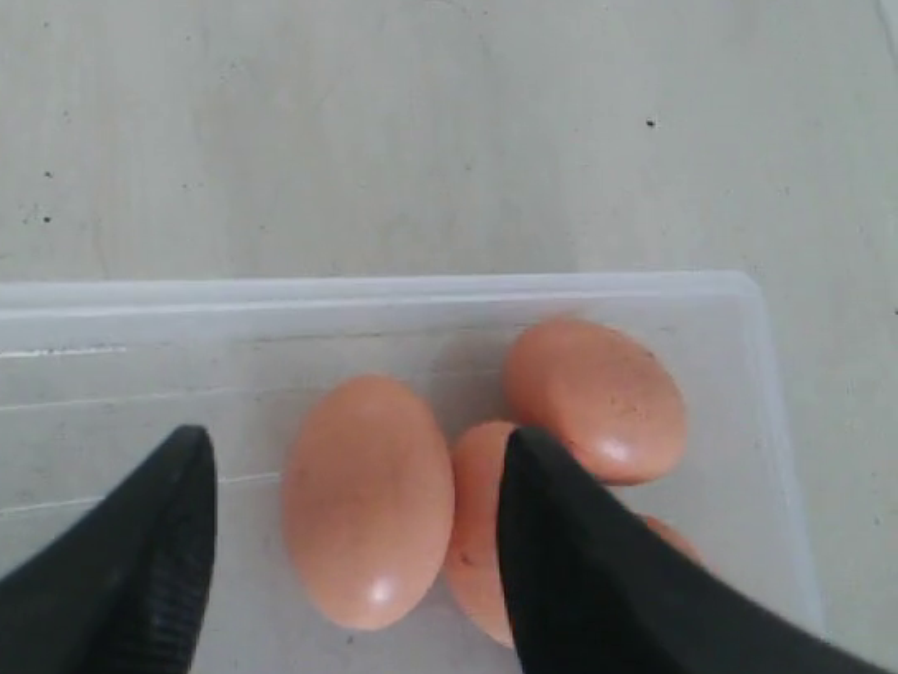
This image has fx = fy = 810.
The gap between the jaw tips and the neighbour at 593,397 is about 4.4 in.
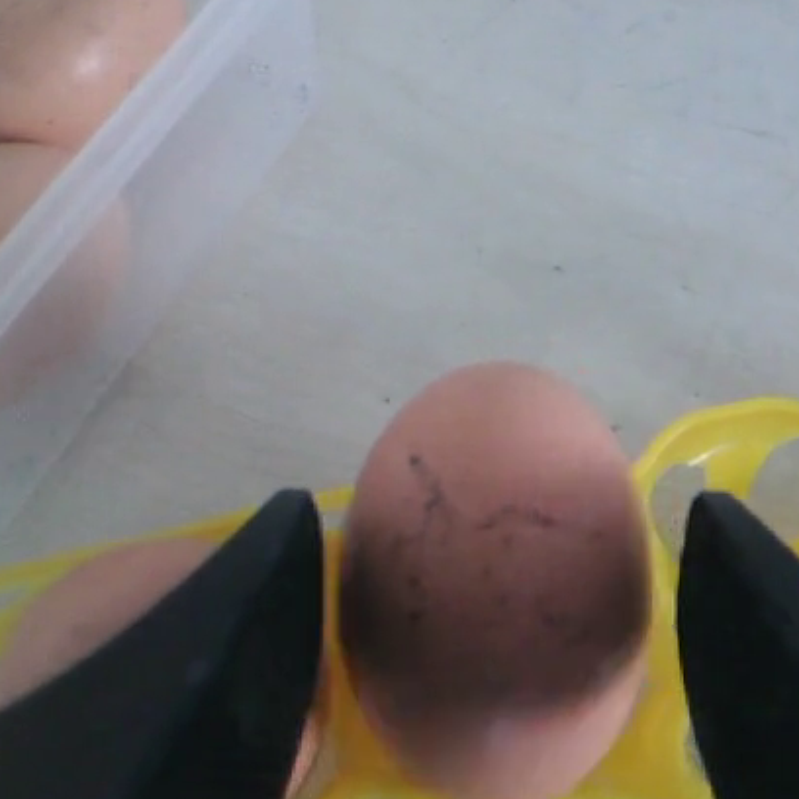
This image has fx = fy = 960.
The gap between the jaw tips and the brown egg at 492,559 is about 0.8 in.
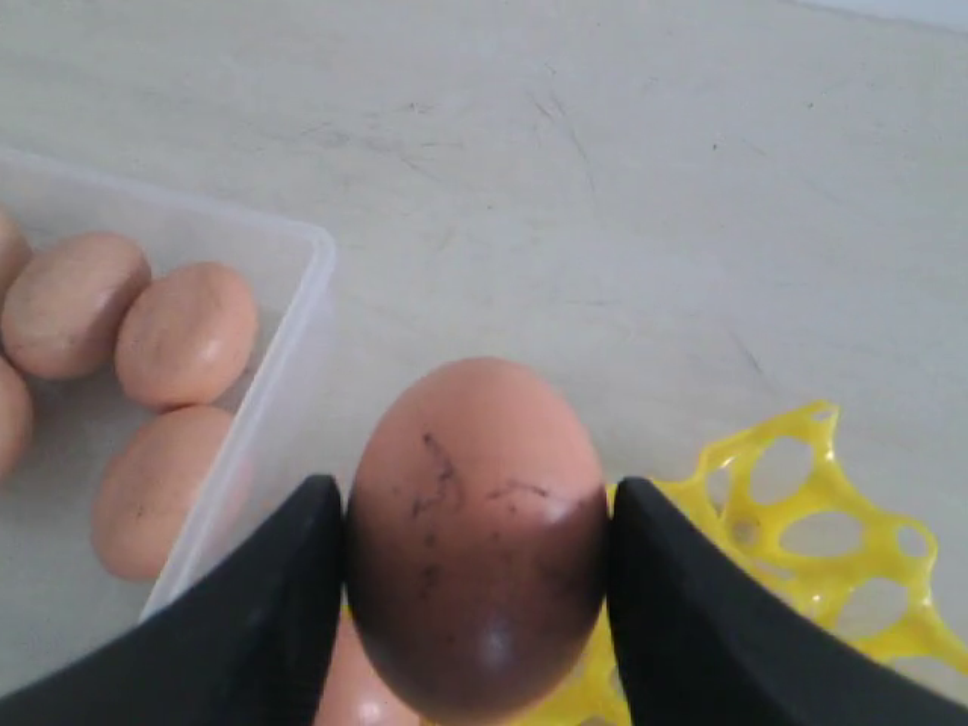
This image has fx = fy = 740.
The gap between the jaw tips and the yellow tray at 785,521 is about 6.8 in.
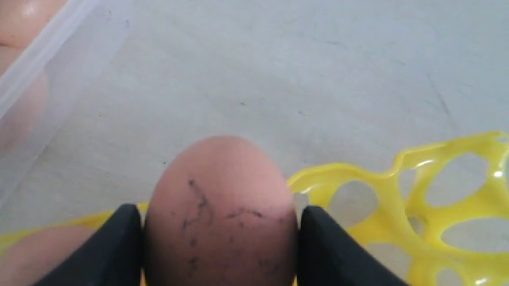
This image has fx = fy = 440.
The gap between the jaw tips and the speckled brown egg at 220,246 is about 0.9 in.
